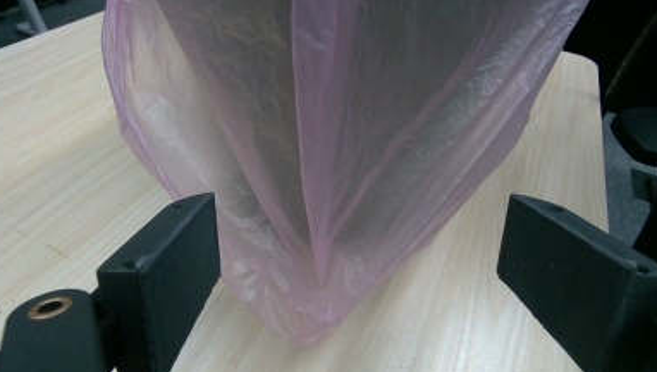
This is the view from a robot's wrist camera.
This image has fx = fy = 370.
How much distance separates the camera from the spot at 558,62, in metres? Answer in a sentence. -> In camera coordinates, the spot at 558,62 has a depth of 0.475 m.
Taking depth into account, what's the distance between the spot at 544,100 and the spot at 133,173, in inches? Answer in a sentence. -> From the spot at 544,100 to the spot at 133,173 it is 16.3 in.
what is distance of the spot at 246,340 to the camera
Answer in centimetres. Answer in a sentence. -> The camera is separated from the spot at 246,340 by 20.3 cm.
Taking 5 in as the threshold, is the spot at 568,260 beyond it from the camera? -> No.
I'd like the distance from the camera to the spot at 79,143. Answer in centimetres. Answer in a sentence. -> Along the camera's viewing axis, the spot at 79,143 is 30.3 cm out.
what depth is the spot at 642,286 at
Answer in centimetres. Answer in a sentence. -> The distance from the camera to the spot at 642,286 is 6.4 cm.
